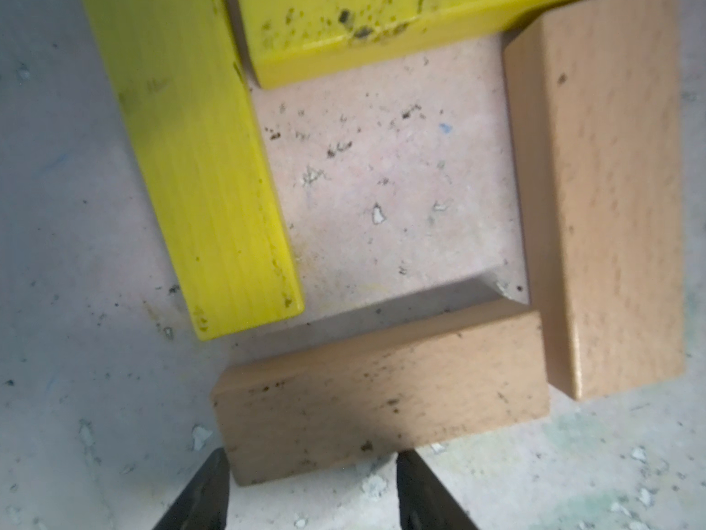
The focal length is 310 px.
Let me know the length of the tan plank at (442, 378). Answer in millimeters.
Estimated 86 millimetres.

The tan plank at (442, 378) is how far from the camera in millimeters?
Around 80 millimetres.

